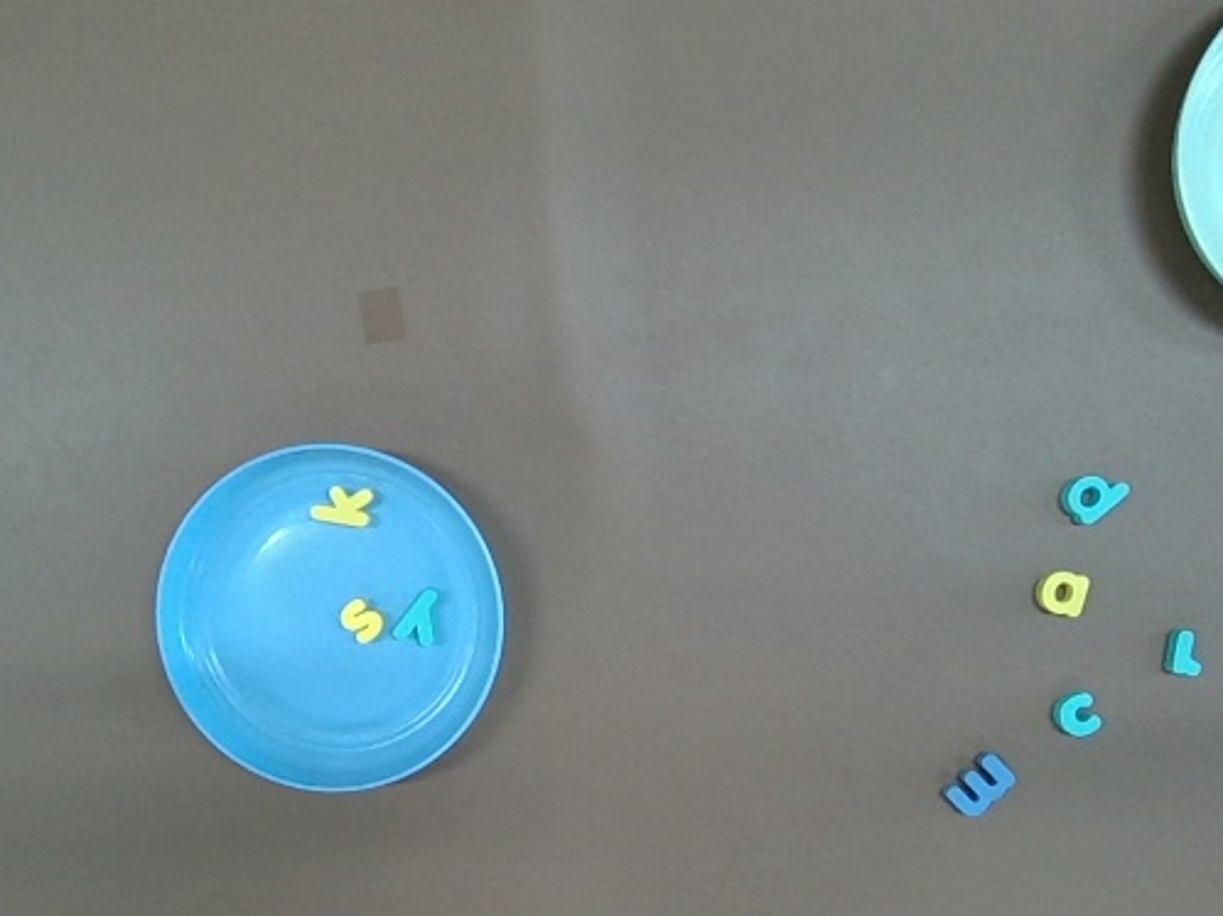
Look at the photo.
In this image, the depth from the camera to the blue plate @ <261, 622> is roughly 56 cm.
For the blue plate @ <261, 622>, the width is 20 cm.
